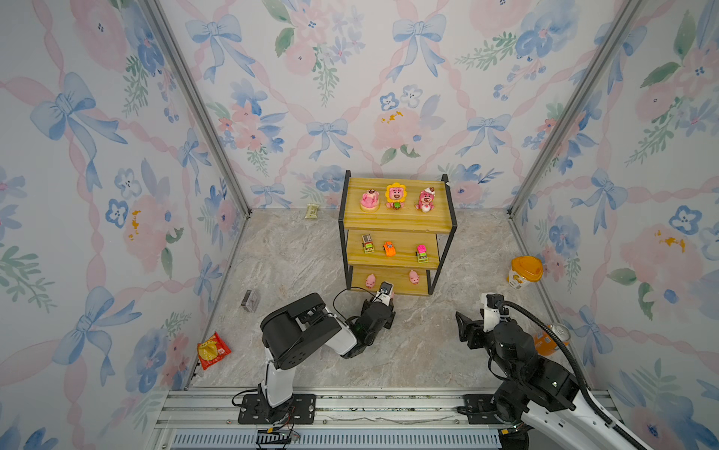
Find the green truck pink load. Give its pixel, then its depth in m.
(422, 252), 0.837 m
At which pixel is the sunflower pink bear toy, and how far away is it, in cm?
(396, 193), 72.1 cm
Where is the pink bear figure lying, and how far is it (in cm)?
(425, 200), 71.6 cm
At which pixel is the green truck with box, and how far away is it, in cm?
(367, 240), 85.5 cm
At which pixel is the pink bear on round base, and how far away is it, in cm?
(370, 201), 72.8 cm
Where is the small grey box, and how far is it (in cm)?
(250, 301), 90.6 cm
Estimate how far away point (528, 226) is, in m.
1.17
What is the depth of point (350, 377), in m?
0.81
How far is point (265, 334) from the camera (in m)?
0.51
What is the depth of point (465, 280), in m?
1.01
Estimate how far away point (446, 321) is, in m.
0.92
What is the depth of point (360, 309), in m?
0.94
